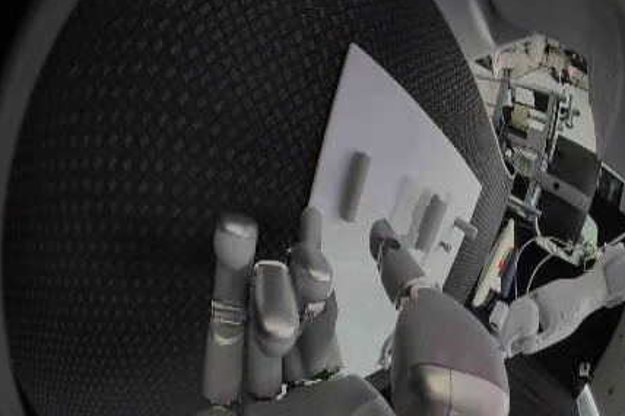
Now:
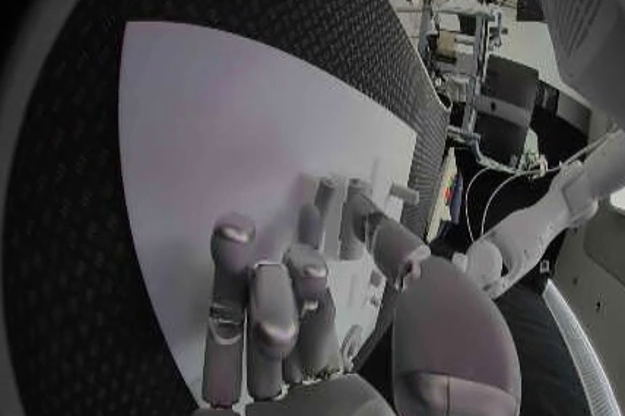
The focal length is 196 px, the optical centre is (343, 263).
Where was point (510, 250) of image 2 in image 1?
[548, 310]
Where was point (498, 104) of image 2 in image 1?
[561, 185]
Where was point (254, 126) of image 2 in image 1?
[389, 132]
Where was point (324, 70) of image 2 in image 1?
[429, 116]
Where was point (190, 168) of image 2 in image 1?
[355, 135]
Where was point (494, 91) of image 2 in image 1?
[559, 171]
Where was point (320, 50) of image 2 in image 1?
[428, 102]
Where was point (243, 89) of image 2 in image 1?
[388, 109]
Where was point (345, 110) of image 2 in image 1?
[436, 146]
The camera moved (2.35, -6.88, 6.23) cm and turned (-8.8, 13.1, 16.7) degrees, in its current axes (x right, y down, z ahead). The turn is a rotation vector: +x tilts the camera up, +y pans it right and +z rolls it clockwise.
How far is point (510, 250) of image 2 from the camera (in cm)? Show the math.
In image 1: (548, 310)
Lens distortion: too large to triangulate
Depth ≈ 34.2 cm
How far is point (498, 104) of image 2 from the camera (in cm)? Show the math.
In image 1: (561, 185)
Lens distortion: too large to triangulate
Depth ≈ 75.8 cm
